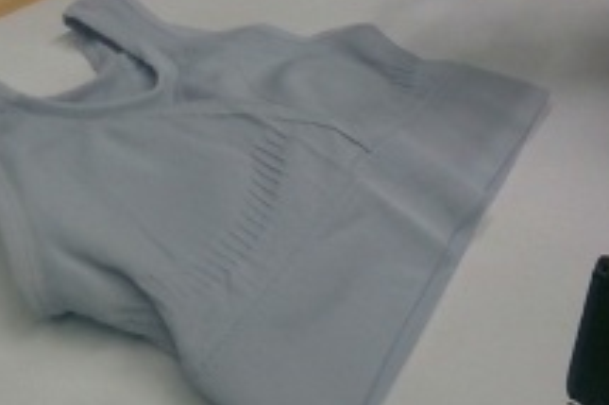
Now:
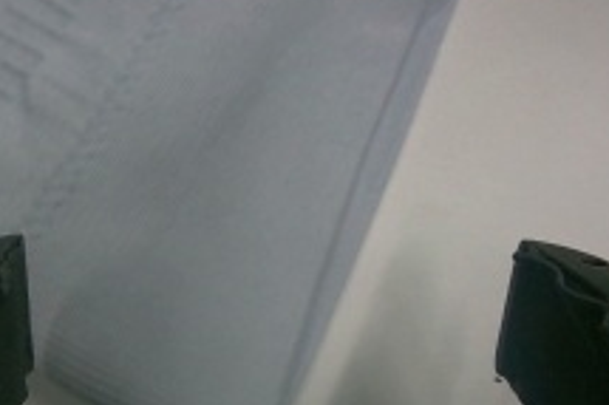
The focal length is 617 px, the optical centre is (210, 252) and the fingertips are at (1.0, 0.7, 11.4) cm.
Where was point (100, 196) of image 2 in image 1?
[260, 330]
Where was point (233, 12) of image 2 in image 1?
[332, 255]
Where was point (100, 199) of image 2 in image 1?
[260, 332]
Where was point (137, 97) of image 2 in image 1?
[281, 288]
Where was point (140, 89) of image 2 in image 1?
[283, 284]
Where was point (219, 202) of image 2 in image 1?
[318, 344]
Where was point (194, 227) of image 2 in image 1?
[304, 353]
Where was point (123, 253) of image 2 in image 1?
[269, 358]
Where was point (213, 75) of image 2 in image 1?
[320, 283]
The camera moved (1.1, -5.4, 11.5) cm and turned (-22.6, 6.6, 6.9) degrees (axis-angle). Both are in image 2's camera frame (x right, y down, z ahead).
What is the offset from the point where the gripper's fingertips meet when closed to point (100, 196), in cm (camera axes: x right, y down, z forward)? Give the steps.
Match in image 1: (260, 330)
Lens distortion: small
With the camera's turn undone = (260, 330) rotated by (22.6, -6.6, -6.9) degrees = (183, 80)
Parallax in y = 80 - 196 = -116 px
Pixels from centre = 80 - 252 = -172 px
Depth = (focal length × move down - pixels from centre × move ahead) / parallax = (617 × (-5.4) - (-172) × 11.5) / (-116) = (-3331.8 - (-1978)) / (-116) = -1353.8 / (-116) = 11.7 cm
Right of the camera = (x - centre x) × depth / focal length = (100 - 210) × 11.7 / 617 = -2.1 cm
Down from the camera = (y - centre y) × depth / focal length = (196 - 252) × 11.7 / 617 = -1.1 cm
From the fingertips = (right, down, depth) - fingertips = (-2.1, -1.1, 11.7) - (1.0, 0.7, 11.4) = (-3.1, -1.8, 0.3) cm
Would closing now pinch that exact spot? maybe
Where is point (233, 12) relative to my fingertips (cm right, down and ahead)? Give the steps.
Match in image 1: (332, 255)
Lens distortion: small, but the parallax is too slight for a reliable depth
Depth by eye ≈ 13.9 cm
Right of the camera = (x - centre x) × depth / focal length = (233 - 210) × 13.9 / 617 = 0.5 cm
Down from the camera = (y - centre y) × depth / focal length = (12 - 252) × 13.9 / 617 = -5.4 cm
From the fingertips = (right, down, depth) - fingertips = (0.5, -5.4, 13.9) - (1.0, 0.7, 11.4) = (-0.5, -6.1, 2.5) cm
Would closing now pinch that exact spot? no
